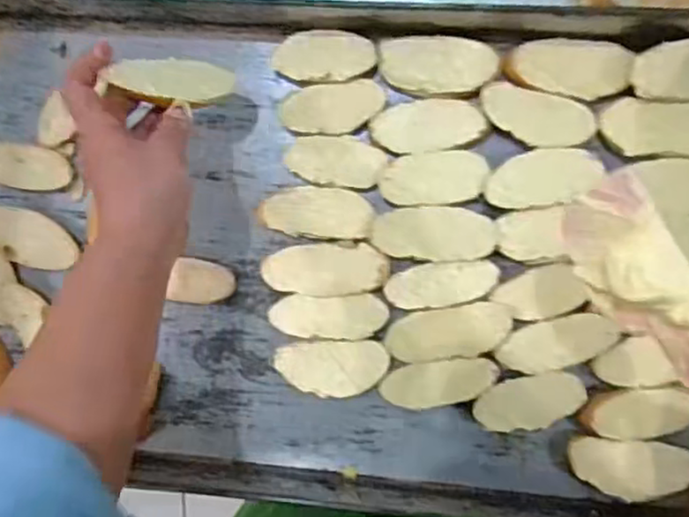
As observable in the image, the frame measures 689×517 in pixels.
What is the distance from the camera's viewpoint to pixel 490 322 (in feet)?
1.71

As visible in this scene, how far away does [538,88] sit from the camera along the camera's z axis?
51.0 centimetres

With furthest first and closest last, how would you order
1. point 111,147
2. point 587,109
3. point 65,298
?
point 587,109
point 111,147
point 65,298

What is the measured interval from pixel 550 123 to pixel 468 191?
77 millimetres

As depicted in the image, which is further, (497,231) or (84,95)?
(497,231)

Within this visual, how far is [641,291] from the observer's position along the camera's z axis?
0.972 feet

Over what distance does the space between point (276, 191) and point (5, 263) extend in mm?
234

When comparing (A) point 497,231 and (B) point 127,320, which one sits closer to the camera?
(B) point 127,320

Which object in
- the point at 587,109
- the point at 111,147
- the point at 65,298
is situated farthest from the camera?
the point at 587,109

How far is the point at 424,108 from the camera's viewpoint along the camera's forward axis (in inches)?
20.41

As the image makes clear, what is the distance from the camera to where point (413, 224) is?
51.7 cm

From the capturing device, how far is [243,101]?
541 millimetres

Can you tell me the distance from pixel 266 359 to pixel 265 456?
81 millimetres

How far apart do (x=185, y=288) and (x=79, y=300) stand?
182 mm

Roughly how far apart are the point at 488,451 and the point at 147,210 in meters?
0.33

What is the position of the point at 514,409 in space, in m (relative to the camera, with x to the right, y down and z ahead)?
(0.130, 0.116, 0.527)

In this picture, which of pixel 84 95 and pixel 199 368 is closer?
pixel 84 95

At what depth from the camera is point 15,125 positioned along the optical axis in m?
0.56

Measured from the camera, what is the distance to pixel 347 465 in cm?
55.1

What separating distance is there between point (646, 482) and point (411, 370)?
191 mm

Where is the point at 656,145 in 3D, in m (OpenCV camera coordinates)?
(0.229, -0.083, 0.516)

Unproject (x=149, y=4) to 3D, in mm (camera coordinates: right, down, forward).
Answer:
(-143, -185, 494)

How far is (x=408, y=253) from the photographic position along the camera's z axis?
1.718 ft
